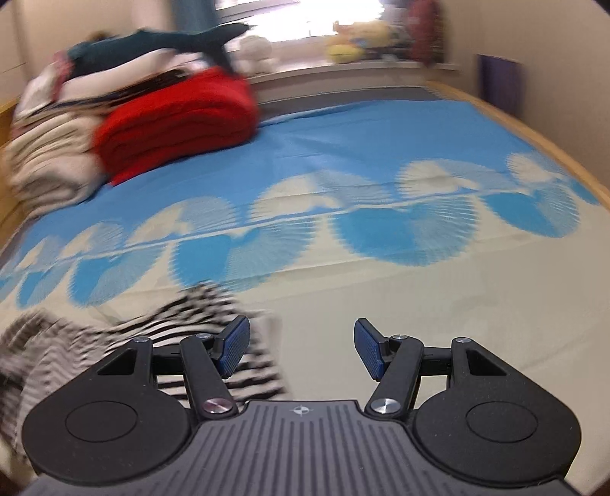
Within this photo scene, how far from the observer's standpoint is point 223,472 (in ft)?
0.125

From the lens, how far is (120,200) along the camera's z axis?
736mm

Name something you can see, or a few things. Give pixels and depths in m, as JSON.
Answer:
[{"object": "folded red blanket", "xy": [179, 122], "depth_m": 0.747}]

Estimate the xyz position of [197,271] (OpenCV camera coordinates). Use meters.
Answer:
(-0.178, 0.025, 0.453)

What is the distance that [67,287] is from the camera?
1.577 ft

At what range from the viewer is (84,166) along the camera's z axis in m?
0.768

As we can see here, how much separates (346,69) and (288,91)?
29.6 centimetres

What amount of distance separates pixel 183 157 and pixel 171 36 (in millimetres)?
482

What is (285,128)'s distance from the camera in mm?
882

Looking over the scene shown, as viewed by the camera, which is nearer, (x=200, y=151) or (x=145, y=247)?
(x=145, y=247)

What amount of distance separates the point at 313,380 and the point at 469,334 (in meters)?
0.193

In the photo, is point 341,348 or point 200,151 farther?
point 200,151

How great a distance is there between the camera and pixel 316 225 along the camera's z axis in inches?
19.15

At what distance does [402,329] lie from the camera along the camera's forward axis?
317 mm

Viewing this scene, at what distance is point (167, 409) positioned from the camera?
0.052 m

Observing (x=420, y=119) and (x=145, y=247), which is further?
(x=420, y=119)

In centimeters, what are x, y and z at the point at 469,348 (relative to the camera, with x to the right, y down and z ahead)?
(5.6, 3.1, 8.0)

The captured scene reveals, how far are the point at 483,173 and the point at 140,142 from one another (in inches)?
38.93
